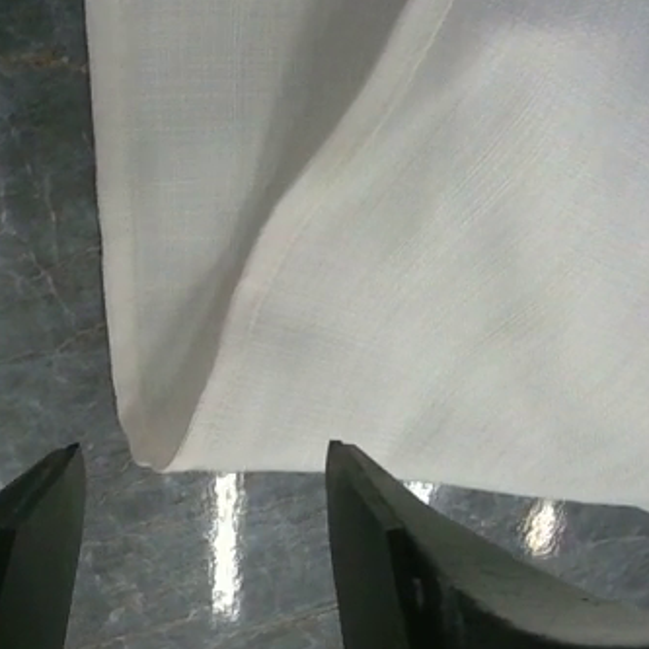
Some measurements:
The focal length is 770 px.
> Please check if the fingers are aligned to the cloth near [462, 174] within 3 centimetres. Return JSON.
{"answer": false}
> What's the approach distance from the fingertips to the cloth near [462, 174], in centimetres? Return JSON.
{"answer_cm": 7.7}
